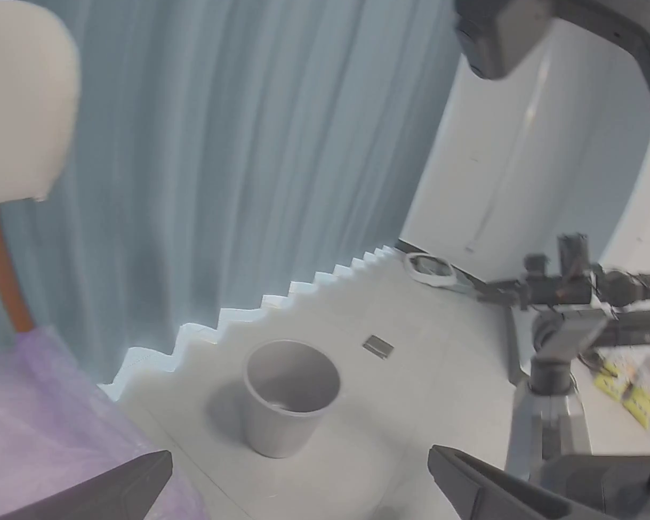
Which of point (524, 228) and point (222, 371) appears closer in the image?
point (222, 371)

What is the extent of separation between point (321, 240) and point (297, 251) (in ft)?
0.642

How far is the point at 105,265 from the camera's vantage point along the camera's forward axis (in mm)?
518

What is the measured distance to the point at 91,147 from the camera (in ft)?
1.305

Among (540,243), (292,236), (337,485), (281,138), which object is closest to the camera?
(337,485)

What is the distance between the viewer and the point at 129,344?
67.8cm

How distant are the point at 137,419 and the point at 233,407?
26.9cm

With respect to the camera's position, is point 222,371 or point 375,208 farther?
point 375,208

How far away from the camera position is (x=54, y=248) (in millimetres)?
398

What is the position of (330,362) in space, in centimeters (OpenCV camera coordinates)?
(1.5, 24.4, 62.8)

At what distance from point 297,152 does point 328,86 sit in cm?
25.5

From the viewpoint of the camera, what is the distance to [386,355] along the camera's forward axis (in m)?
1.082

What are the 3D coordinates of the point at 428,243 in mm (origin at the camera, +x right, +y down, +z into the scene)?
(876, -159, 2304)

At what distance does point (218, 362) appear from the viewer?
0.807m

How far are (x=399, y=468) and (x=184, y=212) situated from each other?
0.931 m

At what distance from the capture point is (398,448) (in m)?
0.681

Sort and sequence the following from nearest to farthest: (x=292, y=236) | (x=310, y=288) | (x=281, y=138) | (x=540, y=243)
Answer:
1. (x=281, y=138)
2. (x=292, y=236)
3. (x=310, y=288)
4. (x=540, y=243)

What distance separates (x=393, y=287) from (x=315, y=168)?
0.978 meters

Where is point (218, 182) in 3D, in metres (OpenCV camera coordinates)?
(-0.281, -0.218, 0.717)

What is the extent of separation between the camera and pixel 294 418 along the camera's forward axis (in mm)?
462

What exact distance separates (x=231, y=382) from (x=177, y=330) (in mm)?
252

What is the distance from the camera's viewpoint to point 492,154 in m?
1.933

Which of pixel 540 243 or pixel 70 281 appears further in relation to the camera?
pixel 540 243
